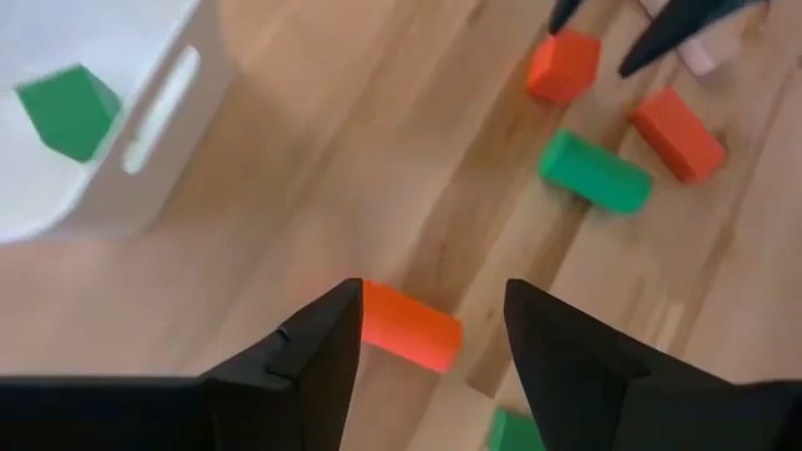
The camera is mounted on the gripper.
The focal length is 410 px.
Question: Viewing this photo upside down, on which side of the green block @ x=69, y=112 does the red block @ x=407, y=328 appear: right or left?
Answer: left

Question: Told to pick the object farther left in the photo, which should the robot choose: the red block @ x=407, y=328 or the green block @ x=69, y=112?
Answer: the green block

